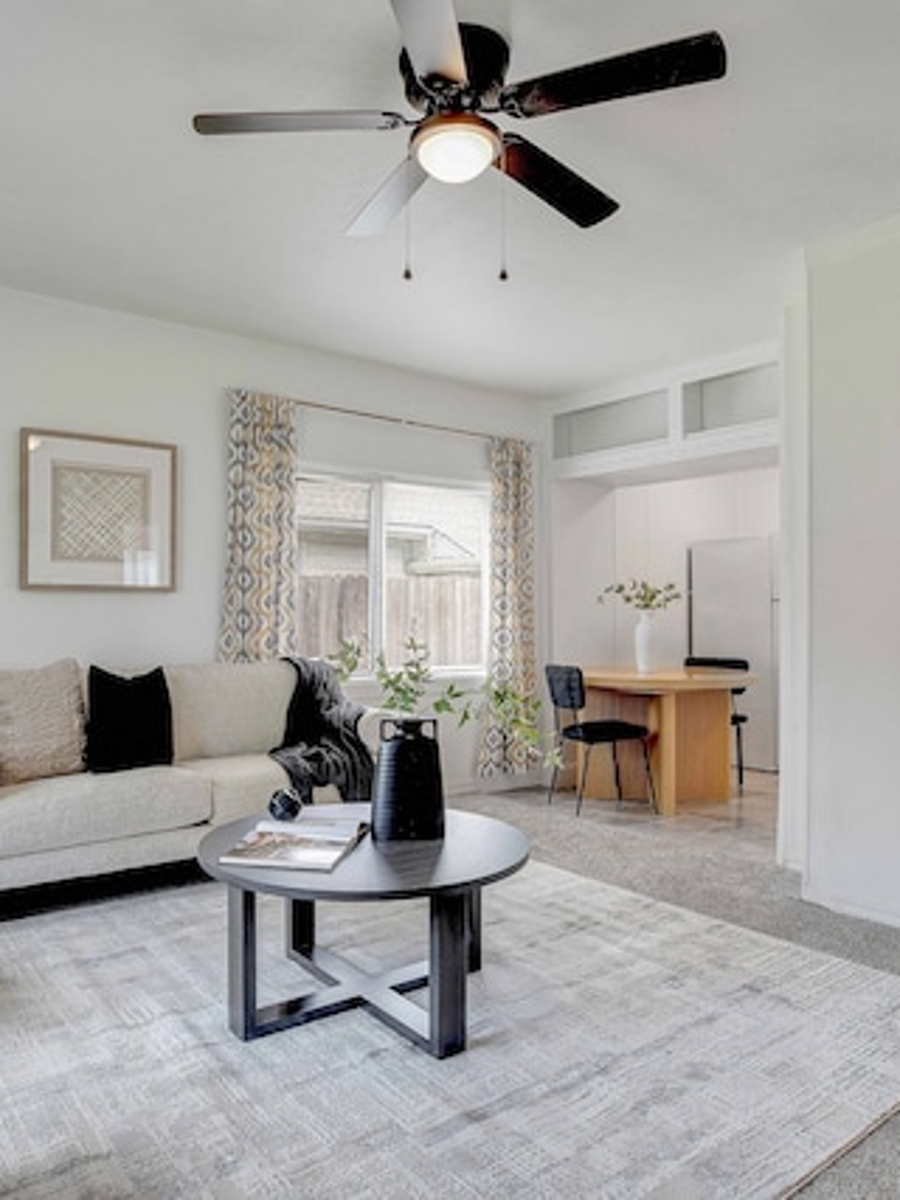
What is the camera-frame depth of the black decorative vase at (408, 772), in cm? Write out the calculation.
Opposite edges: (409, 717), (409, 842)
Physical size across the view ≈ 37.9 cm
Size in the image = 842 − 717 = 125 px
Focal length ≈ 870 px
Distance from the camera = focal length × physical size / size in the image = 870 × 37.9 / 125 = 263.8 cm
